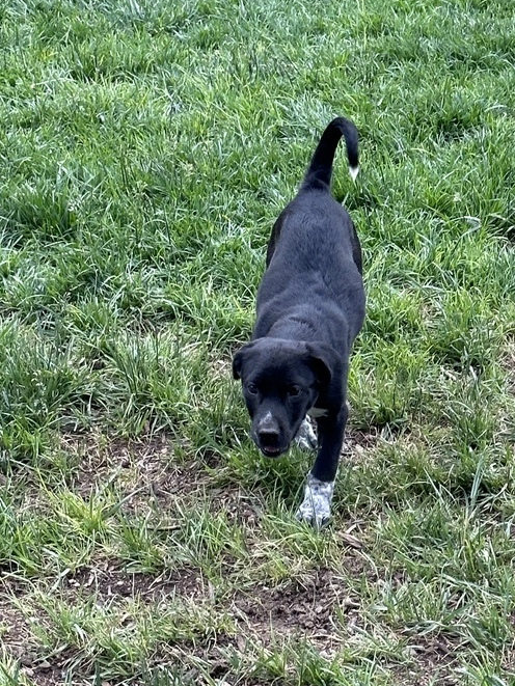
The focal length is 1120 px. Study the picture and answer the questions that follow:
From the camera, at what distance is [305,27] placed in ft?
21.6

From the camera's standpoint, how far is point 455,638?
130 inches

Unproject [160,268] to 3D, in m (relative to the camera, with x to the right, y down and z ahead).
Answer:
(-0.43, -0.33, 4.92)

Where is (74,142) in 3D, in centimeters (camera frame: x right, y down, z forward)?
(-93, -101, 568)

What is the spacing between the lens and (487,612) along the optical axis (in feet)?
10.9

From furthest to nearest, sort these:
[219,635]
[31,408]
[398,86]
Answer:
1. [398,86]
2. [31,408]
3. [219,635]

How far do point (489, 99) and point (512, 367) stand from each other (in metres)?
2.02

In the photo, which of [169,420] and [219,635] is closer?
[219,635]

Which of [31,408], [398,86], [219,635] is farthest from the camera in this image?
[398,86]

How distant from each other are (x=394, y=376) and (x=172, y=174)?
5.56ft

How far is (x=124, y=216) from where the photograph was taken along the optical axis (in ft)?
16.9

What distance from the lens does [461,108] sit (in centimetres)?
578

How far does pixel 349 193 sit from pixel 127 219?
104 centimetres

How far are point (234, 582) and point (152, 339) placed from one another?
1.25 m

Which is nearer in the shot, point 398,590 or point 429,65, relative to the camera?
point 398,590

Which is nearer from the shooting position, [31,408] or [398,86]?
[31,408]

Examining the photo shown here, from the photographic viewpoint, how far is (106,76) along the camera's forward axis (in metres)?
6.24

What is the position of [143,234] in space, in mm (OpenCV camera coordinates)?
(-511, -490, 5035)

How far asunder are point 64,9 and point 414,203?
112 inches

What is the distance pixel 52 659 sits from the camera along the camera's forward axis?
10.8 feet

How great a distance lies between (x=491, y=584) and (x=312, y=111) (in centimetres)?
304

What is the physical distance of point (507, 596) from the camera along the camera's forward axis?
3.39 metres

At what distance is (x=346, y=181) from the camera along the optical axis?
5.27 m
